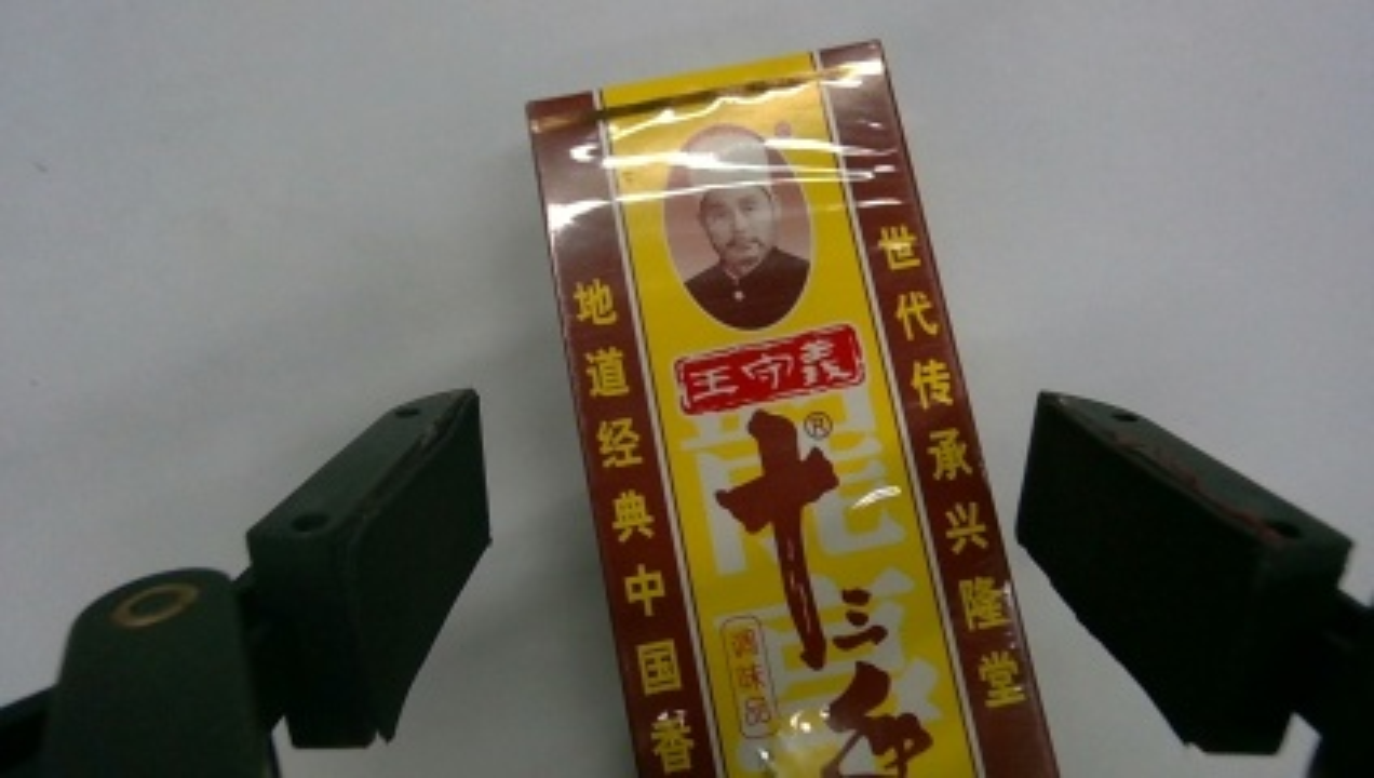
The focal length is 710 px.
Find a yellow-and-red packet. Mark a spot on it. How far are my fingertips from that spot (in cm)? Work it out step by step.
Where the fingertips would meet: pixel (747, 436), depth ≈ 11.4 cm
Yellow-and-red packet: pixel (821, 643), depth ≈ 10.2 cm
Ahead = object depth − fingertip depth = 10.2 − 11.4 = -1.2 cm
Right of the fingertips ≈ 1.0 cm
Down from the fingertips ≈ 2.9 cm
Total distance = √(ahead² + right² + down²) = √((-1.2)² + 1.0² + 2.9²) = 3.3 cm
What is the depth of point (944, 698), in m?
0.10
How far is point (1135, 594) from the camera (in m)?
0.08
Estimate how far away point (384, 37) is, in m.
0.14
